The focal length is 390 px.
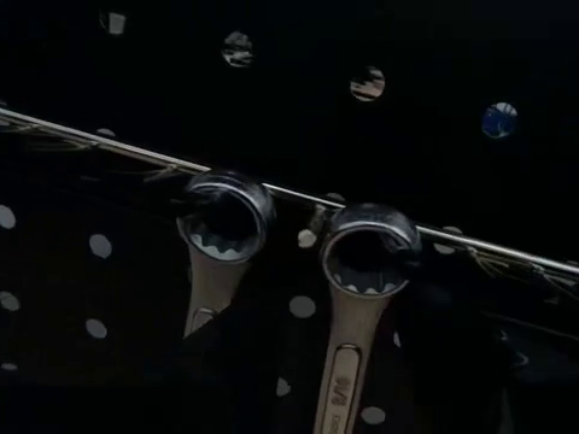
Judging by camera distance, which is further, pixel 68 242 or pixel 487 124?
pixel 68 242

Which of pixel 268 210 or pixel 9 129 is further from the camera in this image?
pixel 9 129

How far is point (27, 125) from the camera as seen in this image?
0.355ft

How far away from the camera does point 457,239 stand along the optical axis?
98 mm

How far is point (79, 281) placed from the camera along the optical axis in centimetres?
12.5

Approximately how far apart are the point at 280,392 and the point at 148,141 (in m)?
0.087

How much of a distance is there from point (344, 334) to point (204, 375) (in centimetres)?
5.0

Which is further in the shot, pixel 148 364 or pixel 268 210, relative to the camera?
pixel 148 364

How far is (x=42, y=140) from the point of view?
109 mm

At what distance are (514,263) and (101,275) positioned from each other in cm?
11.9

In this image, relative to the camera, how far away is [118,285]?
0.403ft

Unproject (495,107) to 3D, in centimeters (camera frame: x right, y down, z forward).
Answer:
(4.7, -2.5, 8.7)

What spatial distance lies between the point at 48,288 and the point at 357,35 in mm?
121

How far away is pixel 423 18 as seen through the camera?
0.275ft

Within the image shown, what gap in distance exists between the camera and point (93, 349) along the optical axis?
134mm

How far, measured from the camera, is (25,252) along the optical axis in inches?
4.90

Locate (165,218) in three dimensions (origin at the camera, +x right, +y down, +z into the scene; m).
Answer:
(-0.035, 0.001, 0.112)
